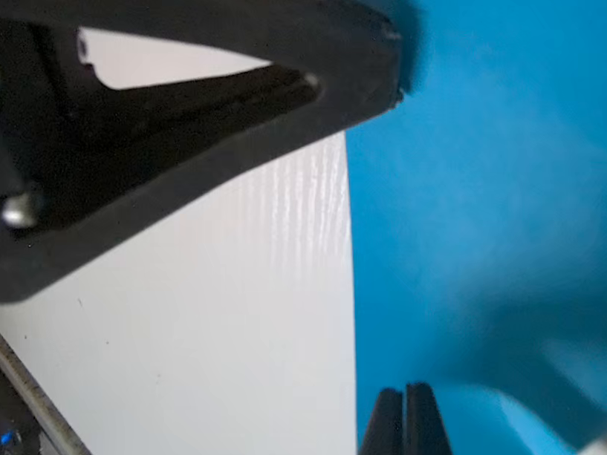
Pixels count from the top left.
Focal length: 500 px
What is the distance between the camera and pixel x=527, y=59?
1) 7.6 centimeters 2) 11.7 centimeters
1) 7.6 centimeters
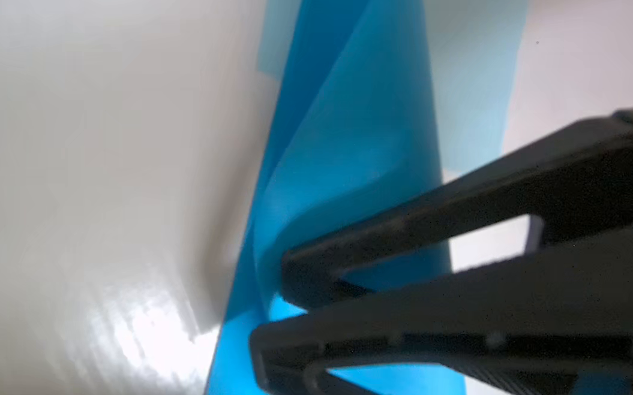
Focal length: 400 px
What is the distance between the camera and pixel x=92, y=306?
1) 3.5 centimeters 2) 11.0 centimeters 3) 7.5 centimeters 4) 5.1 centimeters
3) 7.5 centimeters
